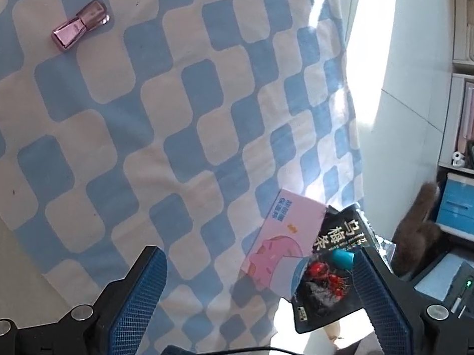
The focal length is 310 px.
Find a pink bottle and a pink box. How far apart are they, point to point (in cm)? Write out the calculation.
Pink bottle: pixel (82, 24), depth ≈ 22.3 cm
Pink box: pixel (285, 245), depth ≈ 42.7 cm
Difference in the image plane ≈ 30.9 cm
Depth difference = 42.7 - 22.3 = 20.4 cm
Distance = √(difference in the image plane² + depth difference²) = √(30.9² + 20.4²) = 37.0 cm
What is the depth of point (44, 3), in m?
0.20
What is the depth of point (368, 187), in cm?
68.2
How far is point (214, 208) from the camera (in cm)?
38.8
